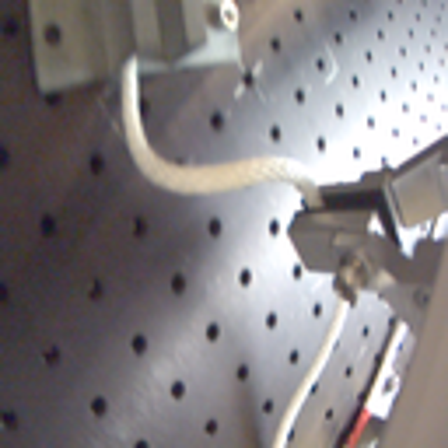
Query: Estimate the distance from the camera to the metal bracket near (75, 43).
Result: ~11.9 cm
